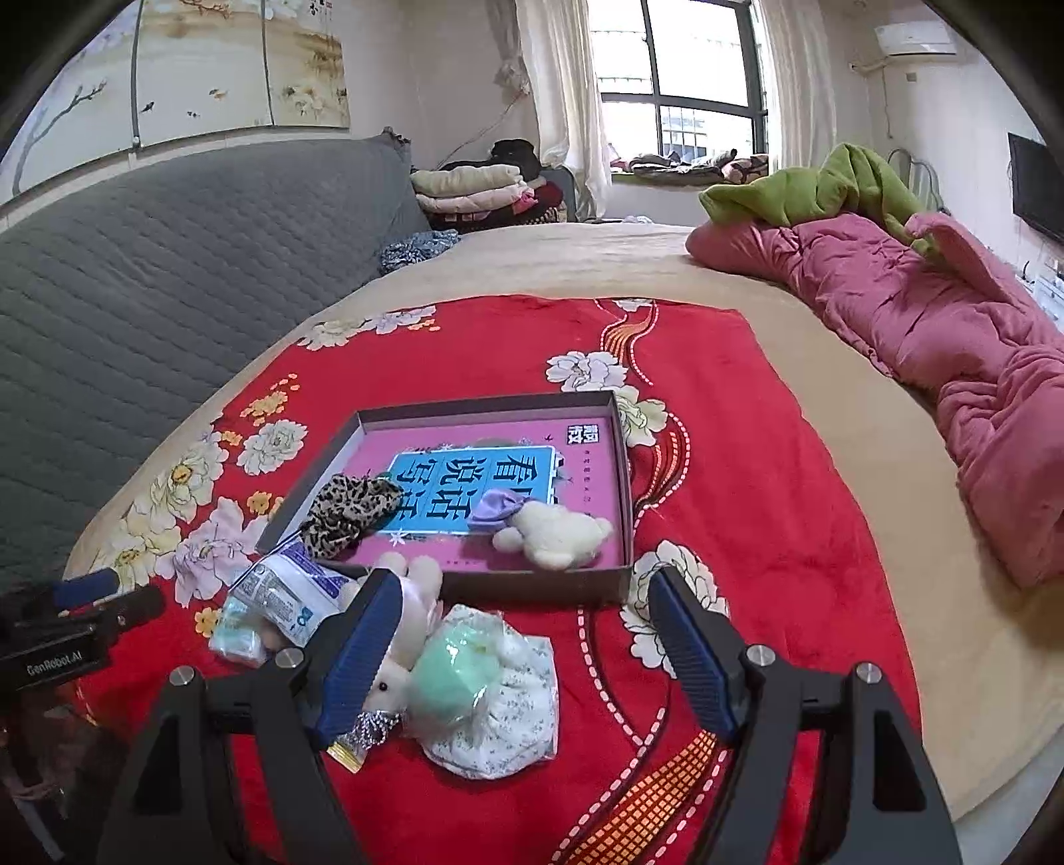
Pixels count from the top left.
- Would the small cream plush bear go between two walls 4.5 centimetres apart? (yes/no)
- No
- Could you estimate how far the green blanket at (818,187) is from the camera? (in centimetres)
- The depth is 61.7 centimetres.
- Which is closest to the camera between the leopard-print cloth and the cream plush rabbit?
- The cream plush rabbit, I think.
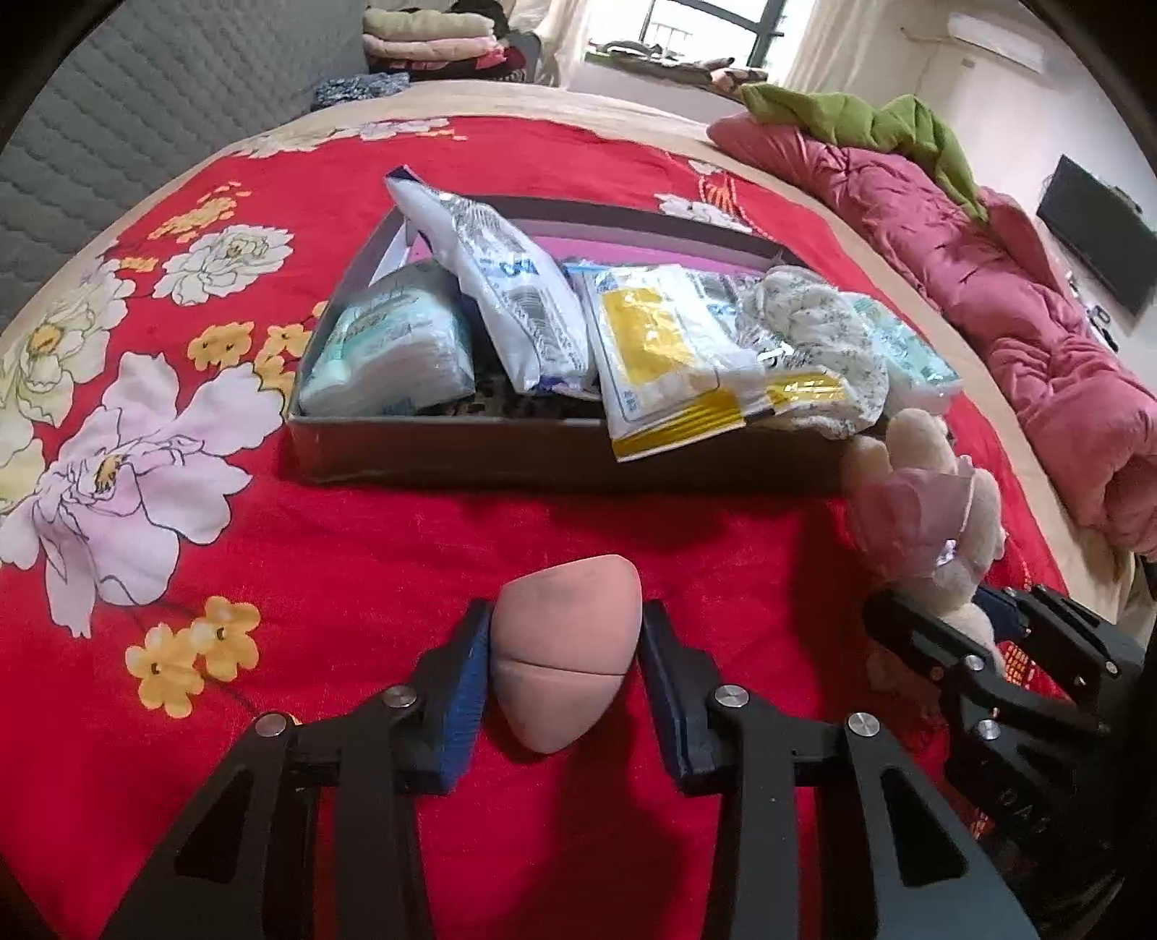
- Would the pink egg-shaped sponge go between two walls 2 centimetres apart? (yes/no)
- No
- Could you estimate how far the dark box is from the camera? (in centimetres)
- The depth is 12.6 centimetres.
